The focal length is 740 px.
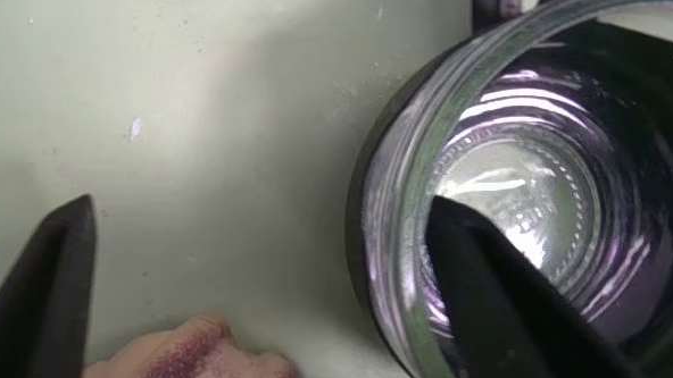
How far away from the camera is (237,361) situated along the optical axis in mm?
128

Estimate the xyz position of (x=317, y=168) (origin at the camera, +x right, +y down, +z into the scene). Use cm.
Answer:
(-0.5, -0.4, 16.0)

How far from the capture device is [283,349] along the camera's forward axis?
15.6 cm

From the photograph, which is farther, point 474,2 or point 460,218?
point 474,2

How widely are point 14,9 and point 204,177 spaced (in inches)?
2.06

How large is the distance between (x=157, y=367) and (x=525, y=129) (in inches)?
3.67

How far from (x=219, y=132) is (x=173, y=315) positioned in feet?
0.13

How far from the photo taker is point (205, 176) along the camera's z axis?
0.504 feet

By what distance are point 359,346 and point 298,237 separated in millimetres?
27

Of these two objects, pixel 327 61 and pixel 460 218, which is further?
pixel 327 61

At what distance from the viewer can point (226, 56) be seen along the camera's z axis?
0.16 meters

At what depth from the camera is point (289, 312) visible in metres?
0.16

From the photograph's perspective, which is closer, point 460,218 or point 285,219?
point 460,218

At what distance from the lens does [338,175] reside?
0.530ft

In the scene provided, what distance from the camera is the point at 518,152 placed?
166 mm

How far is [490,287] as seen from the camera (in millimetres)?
112

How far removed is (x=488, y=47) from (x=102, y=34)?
0.08 meters

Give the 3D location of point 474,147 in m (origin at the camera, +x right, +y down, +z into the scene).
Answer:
(0.028, -0.009, 0.165)

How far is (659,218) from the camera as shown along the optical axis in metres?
0.16

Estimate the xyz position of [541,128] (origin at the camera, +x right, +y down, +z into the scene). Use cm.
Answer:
(4.2, -1.2, 16.5)
